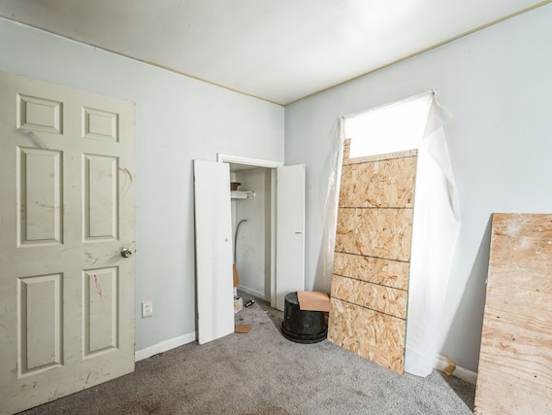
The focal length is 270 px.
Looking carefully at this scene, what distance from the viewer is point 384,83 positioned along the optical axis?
8.49 feet

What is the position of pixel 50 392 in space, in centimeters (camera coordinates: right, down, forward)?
(-154, 126, 179)

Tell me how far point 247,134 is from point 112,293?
2.07 meters

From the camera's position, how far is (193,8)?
1.74 m

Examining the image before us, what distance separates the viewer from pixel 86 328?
76.0 inches

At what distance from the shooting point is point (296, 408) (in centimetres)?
180

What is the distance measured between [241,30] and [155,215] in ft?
5.41

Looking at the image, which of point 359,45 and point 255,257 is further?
point 255,257

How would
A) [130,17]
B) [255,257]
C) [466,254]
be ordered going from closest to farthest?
[130,17], [466,254], [255,257]

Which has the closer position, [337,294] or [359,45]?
[359,45]

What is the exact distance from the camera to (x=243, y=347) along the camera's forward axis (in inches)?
101

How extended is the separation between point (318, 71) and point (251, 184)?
205 cm

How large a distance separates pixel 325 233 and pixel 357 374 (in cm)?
135

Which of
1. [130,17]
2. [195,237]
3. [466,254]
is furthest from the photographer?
[195,237]

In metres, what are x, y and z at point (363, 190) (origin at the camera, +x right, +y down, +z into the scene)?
(0.81, -0.16, 2.60)

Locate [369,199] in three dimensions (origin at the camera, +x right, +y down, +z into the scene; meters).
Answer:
(0.85, -0.07, 2.54)

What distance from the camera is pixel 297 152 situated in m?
3.35

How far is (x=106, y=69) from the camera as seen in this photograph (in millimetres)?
2158

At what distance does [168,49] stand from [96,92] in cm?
67

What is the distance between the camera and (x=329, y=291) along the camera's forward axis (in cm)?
302

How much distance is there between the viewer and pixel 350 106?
9.32 ft

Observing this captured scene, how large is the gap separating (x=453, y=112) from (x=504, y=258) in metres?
1.13
